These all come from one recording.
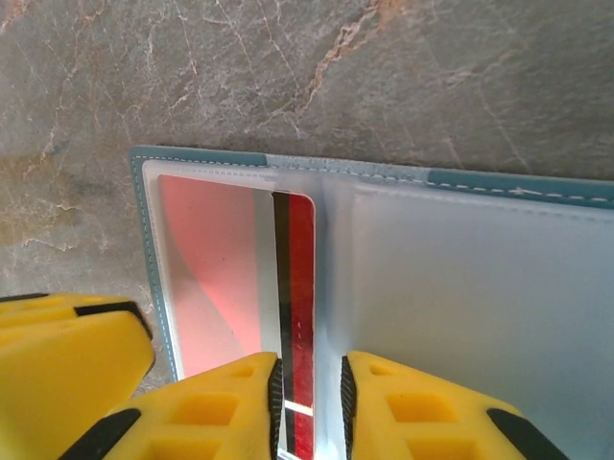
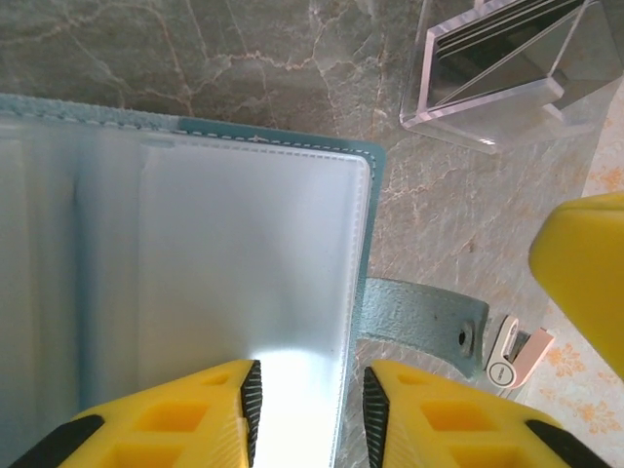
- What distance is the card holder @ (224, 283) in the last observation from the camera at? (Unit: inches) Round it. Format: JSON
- {"estimate_in": 3}
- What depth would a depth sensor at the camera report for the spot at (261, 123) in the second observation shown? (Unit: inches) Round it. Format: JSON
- {"estimate_in": 4}
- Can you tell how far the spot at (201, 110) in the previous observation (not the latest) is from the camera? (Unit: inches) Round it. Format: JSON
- {"estimate_in": 4}
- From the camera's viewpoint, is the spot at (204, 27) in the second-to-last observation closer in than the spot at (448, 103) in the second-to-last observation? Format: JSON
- {"estimate": false}
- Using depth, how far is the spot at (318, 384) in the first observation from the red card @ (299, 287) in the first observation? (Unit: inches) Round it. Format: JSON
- {"estimate_in": 1}
